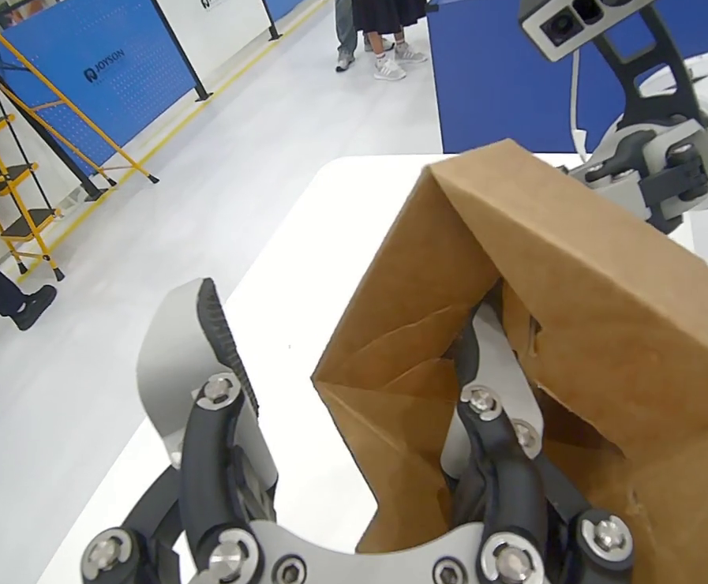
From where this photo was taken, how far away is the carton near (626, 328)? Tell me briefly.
7.2cm or so.
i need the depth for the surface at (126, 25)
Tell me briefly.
About 275.5cm from the camera.
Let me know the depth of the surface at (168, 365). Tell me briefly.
8.3cm.
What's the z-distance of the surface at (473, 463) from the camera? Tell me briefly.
7.8cm from the camera.
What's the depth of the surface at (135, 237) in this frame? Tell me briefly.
Approximately 218.5cm.
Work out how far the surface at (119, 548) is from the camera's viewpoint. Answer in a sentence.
The depth is 6.1cm.
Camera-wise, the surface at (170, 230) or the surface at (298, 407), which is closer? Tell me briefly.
Closer: the surface at (298, 407)
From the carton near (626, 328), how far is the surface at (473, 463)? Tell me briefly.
About 4.2cm, straight-line.
